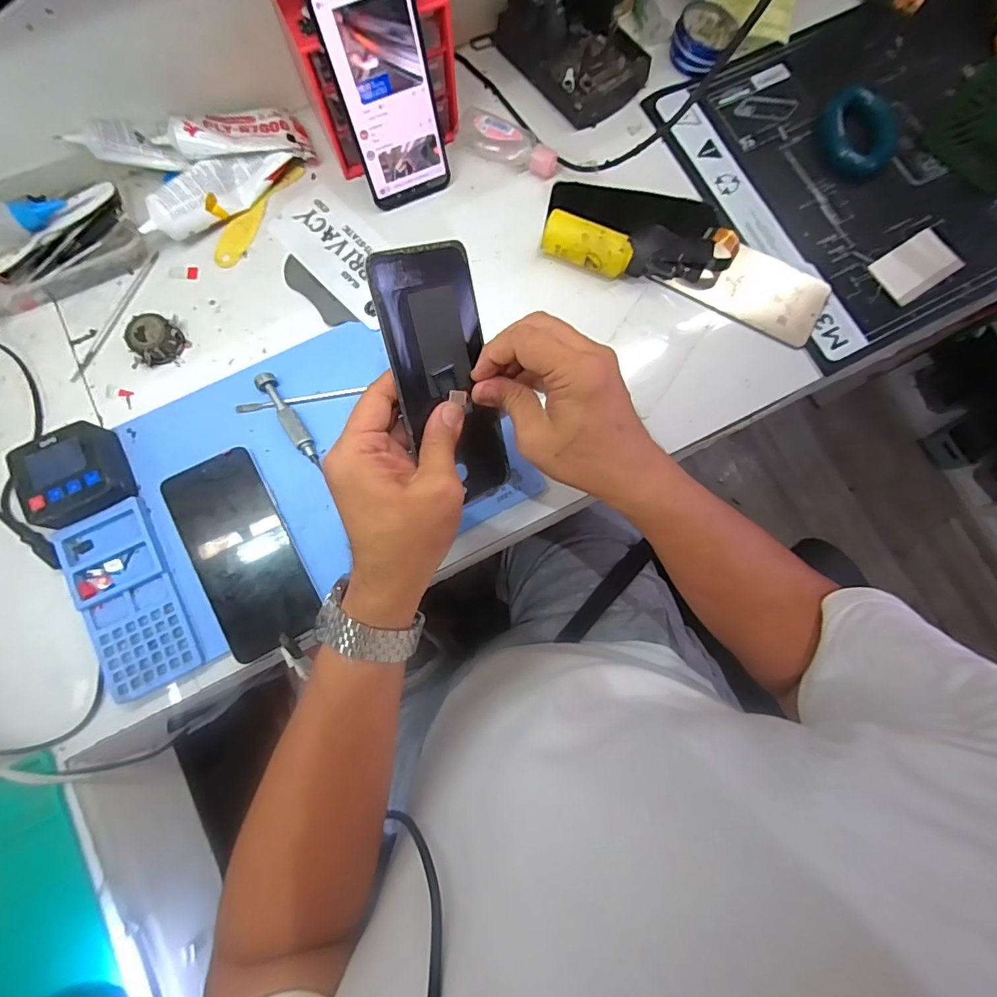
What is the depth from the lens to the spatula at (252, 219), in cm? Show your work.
Edge pixels: (293, 165), (220, 267)
Real span across the line of sight ≈ 12.0 cm
Span in pixels = √((293 − 220)² + (267 − 165)²) = 125 px
Focal length ≈ 490 px
Distance from the camera = focal length × real span / span in pixels = 490 × 12.0 / 125 = 47.0 cm
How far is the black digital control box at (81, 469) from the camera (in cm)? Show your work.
Edge pixels: (17, 498), (125, 452)
Real span across the line of sight ≈ 9.7 cm
Span in pixels = √((125 − 17)² + (498 − 452)²) = 117 px
Distance from the camera = focal length × real span / span in pixels = 490 × 9.7 / 117 = 40.6 cm
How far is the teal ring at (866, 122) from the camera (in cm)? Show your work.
Edge pixels: (857, 84), (857, 182)
Real span across the line of sight ≈ 9.6 cm
Span in pixels = 182 − 84 = 98 px
Distance from the camera = focal length × real span / span in pixels = 490 × 9.6 / 98 = 48.0 cm
